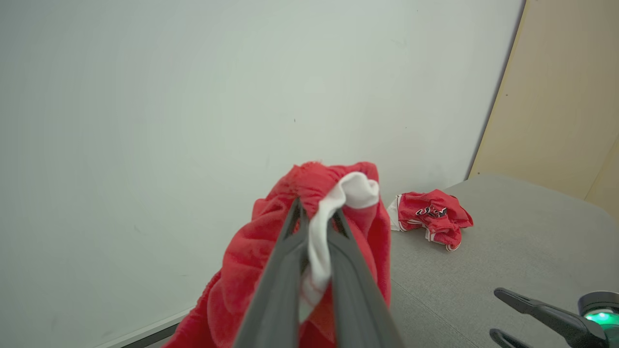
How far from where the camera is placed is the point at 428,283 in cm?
49.1

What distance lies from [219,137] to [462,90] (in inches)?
48.66

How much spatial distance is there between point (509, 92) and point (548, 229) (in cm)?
113.3

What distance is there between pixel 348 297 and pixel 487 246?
674 mm

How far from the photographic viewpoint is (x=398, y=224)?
62.6 centimetres

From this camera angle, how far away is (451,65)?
41.58 inches

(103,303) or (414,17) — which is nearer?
(103,303)

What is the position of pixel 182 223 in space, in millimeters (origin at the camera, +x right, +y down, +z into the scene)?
(-323, 97, 594)

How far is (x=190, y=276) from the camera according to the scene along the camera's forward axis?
66.1 centimetres

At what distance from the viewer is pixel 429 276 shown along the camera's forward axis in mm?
505

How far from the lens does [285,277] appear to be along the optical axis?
68 mm

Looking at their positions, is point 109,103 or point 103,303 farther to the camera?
point 103,303

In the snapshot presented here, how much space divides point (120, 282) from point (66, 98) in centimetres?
42.2

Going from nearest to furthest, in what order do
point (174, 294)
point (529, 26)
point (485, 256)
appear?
point (485, 256), point (174, 294), point (529, 26)

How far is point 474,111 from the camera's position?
4.464 ft

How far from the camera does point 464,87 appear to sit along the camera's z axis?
3.917 ft

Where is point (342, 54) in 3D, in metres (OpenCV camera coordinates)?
(0.097, -0.388, 0.699)

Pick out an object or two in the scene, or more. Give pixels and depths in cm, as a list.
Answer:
- beige panel (556, 96): 121.0 cm
